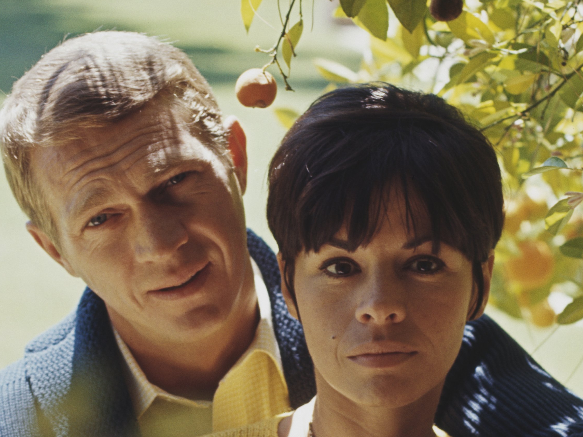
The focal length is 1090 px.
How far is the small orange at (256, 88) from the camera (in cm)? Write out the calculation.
Edge pixels: (234, 88), (277, 88)
Real size ≈ 4.2 cm
Size in the image = 277 - 234 = 43 px
Distance = focal length * real size / size in the image = 1090 * 4.2 / 43 = 106.5 cm
